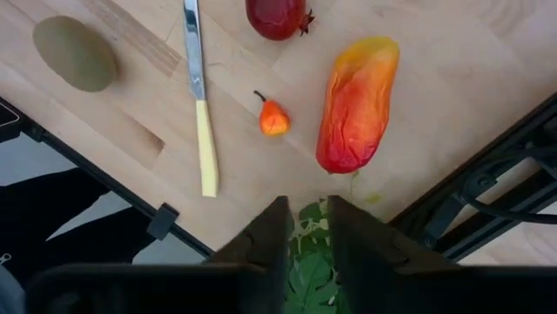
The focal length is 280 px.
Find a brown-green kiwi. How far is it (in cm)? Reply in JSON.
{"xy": [76, 53], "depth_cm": 25.2}
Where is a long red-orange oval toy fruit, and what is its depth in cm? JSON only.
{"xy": [354, 121], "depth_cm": 22.7}
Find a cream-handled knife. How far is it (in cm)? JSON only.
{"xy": [207, 153], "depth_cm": 30.7}
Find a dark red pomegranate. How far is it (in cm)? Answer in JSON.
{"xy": [277, 17], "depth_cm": 21.5}
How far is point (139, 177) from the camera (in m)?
0.348
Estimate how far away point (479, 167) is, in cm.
25.1
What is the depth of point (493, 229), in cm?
27.6
